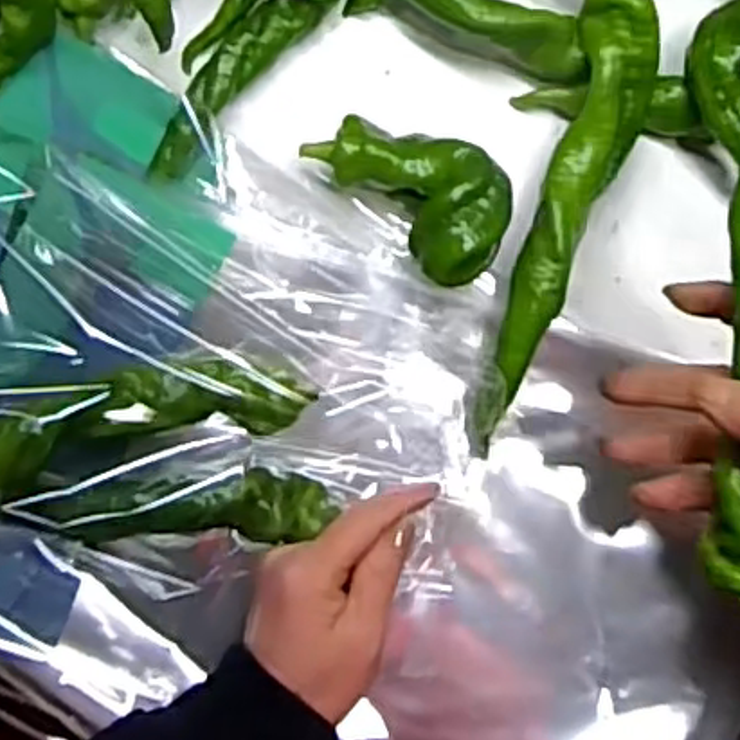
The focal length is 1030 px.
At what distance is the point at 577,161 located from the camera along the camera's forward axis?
52.7cm

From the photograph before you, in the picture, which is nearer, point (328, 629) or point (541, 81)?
point (328, 629)

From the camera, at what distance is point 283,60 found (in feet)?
1.841

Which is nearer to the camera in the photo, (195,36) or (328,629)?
(328,629)

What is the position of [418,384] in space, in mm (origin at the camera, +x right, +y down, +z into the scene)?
(27, 6, 568)

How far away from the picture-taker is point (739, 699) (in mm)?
552

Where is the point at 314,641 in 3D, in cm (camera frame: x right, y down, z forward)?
(-2.5, 12.2, 49.4)

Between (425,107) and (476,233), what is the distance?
0.094 meters

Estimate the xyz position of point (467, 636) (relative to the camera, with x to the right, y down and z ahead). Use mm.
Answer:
(54, 142, 584)

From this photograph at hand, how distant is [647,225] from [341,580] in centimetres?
25.5

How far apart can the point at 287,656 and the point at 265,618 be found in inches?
0.88

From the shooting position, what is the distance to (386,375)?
569mm

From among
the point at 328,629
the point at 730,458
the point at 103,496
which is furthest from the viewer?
the point at 103,496

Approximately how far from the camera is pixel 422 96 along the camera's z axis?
22.33 inches

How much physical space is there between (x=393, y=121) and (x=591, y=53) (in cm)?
11.4

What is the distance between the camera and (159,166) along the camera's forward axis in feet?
1.806

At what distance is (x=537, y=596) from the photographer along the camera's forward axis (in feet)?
1.908

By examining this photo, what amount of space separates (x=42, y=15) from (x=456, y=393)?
0.989 ft

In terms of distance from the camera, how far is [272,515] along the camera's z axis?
539 mm

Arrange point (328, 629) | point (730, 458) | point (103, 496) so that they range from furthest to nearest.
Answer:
point (103, 496)
point (328, 629)
point (730, 458)

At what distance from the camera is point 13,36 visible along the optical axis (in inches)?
21.27

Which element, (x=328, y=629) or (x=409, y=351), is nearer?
(x=328, y=629)

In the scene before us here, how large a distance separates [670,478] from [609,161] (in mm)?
175
